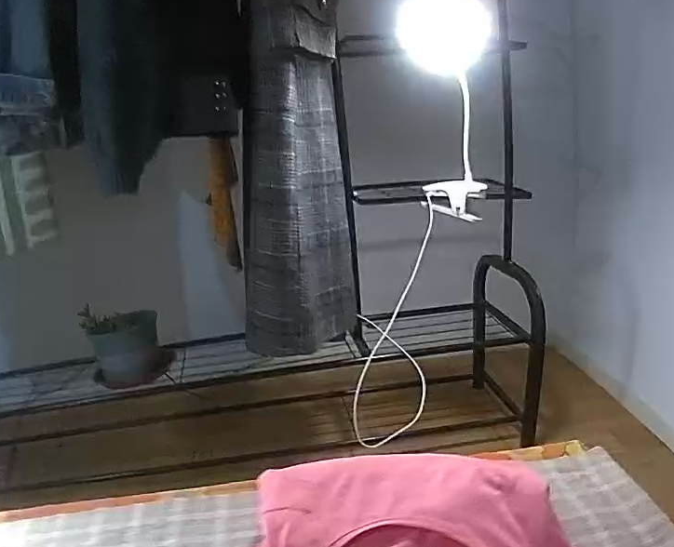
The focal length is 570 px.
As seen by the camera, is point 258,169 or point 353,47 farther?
point 353,47

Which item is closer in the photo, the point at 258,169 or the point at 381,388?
the point at 258,169

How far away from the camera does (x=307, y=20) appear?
30.88 inches

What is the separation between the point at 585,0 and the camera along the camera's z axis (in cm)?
129.7

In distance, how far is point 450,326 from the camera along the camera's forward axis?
153.1cm

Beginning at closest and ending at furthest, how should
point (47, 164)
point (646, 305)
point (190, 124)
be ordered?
point (190, 124) → point (47, 164) → point (646, 305)

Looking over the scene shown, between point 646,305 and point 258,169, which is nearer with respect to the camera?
point 258,169

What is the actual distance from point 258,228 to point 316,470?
0.489 metres

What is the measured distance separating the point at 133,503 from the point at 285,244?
0.447 meters

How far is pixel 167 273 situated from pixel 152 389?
46.7 centimetres

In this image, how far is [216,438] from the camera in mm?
1258

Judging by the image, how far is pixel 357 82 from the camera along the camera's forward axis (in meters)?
1.411

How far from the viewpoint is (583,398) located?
1395 mm

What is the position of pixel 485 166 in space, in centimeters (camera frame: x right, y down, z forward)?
(39.5, -30.2, 150.6)

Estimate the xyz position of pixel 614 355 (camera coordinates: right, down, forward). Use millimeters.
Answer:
(737, 179, 1386)

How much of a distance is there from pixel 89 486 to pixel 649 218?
139.9 cm

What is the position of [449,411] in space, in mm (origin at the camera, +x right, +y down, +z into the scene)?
(270, 323, 1323)

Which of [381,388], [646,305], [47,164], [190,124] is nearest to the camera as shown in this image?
[190,124]

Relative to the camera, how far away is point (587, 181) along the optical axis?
1464mm

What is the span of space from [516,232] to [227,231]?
88.0 centimetres

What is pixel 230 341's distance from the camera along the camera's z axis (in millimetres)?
1283

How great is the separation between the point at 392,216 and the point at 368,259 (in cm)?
13.5

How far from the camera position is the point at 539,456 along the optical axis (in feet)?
2.073
